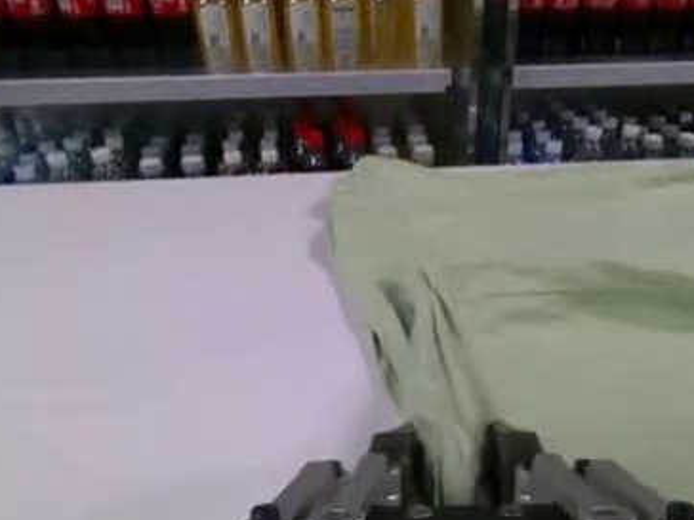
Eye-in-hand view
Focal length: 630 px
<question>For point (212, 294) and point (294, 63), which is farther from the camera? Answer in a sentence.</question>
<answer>Of point (212, 294) and point (294, 63), the one farther from the camera is point (294, 63).</answer>
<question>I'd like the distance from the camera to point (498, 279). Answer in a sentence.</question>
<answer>The scene depth at point (498, 279) is 32.7 cm.</answer>
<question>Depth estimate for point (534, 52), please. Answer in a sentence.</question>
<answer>The distance from the camera to point (534, 52) is 116.9 cm.</answer>
